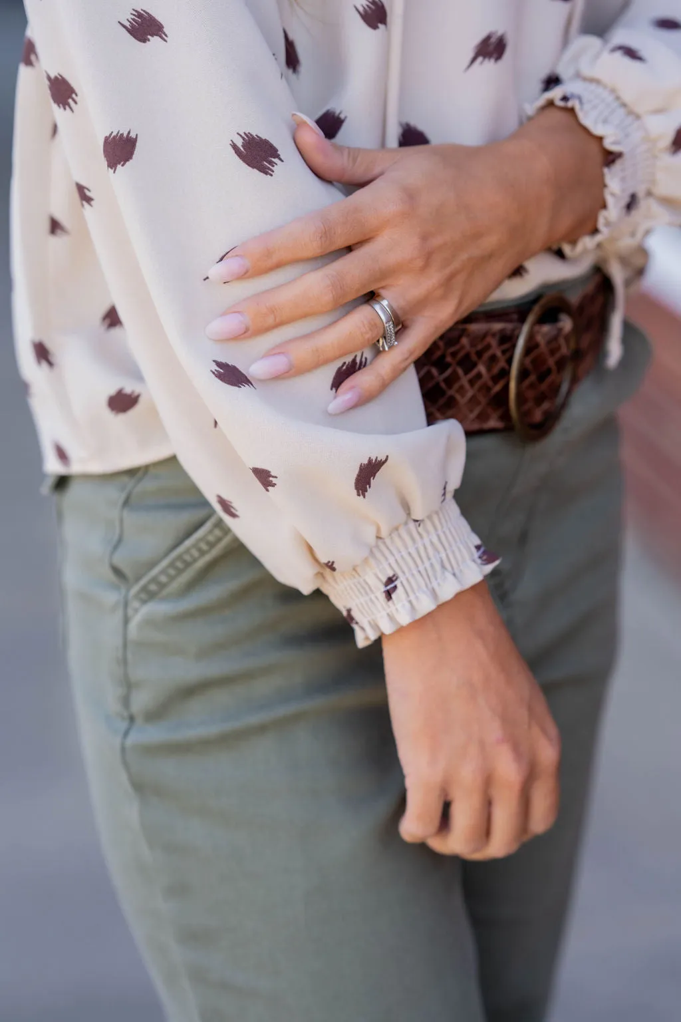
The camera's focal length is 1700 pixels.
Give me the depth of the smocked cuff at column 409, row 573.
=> 29.9 inches
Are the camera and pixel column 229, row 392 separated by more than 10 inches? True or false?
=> true
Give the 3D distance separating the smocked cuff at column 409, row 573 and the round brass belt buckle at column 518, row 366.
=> 5.3 inches
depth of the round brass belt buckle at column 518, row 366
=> 32.8 inches
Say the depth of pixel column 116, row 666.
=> 33.2 inches
